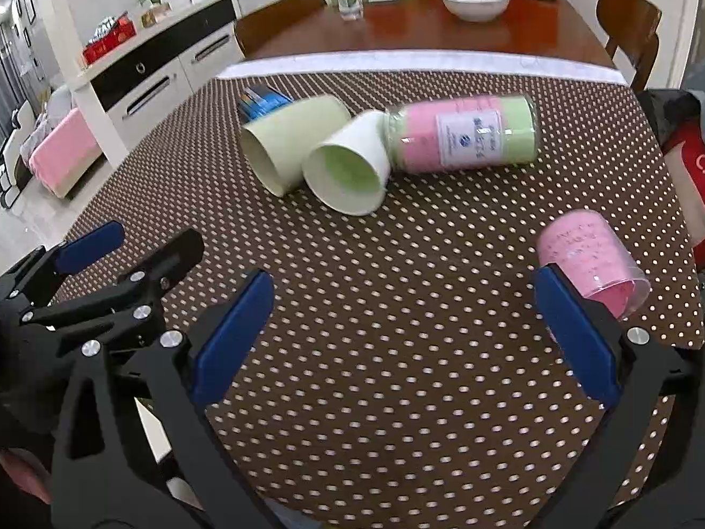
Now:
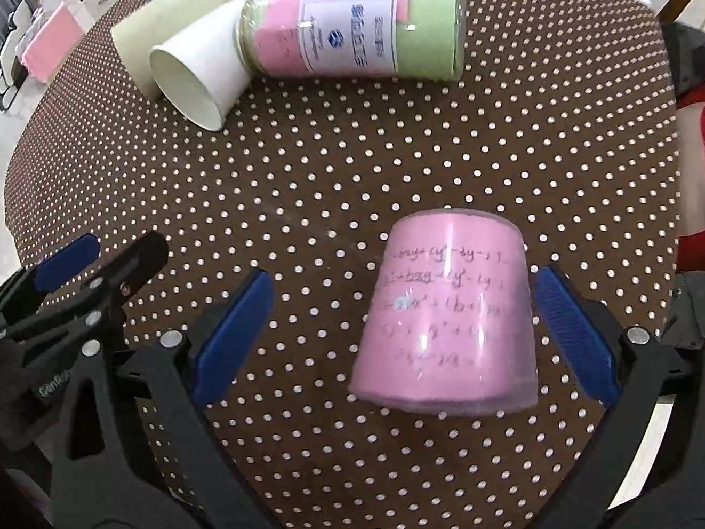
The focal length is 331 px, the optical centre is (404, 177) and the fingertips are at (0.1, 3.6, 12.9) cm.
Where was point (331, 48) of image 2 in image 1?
[461, 147]
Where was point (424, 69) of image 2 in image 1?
[518, 156]
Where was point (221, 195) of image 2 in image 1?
[386, 257]
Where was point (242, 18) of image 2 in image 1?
[389, 127]
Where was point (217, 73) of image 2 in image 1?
[380, 167]
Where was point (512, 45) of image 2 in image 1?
[550, 136]
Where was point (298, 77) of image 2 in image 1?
[426, 171]
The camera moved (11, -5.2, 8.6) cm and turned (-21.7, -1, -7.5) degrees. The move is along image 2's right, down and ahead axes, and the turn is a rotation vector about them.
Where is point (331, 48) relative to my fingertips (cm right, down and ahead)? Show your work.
Match in image 1: (461, 147)
Lens distortion: small
Without the rotation = (461, 147) rotated by (21.7, 1, 7.5) degrees = (486, 19)
Disparity in x = 486 - 331 = 155 px
Pixels from centre = 486 - 404 = 82 px
Depth = (focal length × move right - pixels from centre × move ahead) / disparity = (331 × 11 - 82 × 8.6) / 155 = (3641 - 705.2) / 155 = 2935.8 / 155 = 18.9 cm
Right of the camera ≈ -4.5 cm
Down from the camera ≈ -8.0 cm
Offset = (right, down, depth) - fingertips = (-4.5, -8.0, 18.9) - (0.1, 3.6, 12.9) = (-4.6, -11.6, 6.0) cm
Would closing now pinch that exact spot? no
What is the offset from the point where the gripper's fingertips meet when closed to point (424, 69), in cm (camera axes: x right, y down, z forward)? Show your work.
Match in image 1: (518, 156)
Lens distortion: small
Without the rotation = (518, 156) rotated by (21.7, 1, 7.5) degrees = (546, 38)
Disparity in x = 546 - 424 = 122 px
Pixels from centre = 546 - 404 = 142 px
Depth = (focal length × move right - pixels from centre × move ahead) / disparity = (331 × 11 - 142 × 8.6) / 122 = (3641 - 1221.2) / 122 = 2419.8 / 122 = 19.8 cm
Right of the camera ≈ 1.2 cm
Down from the camera ≈ -6.8 cm
Offset = (right, down, depth) - fingertips = (1.2, -6.8, 19.8) - (0.1, 3.6, 12.9) = (1.1, -10.4, 6.9) cm
Would closing now pinch that exact spot? no
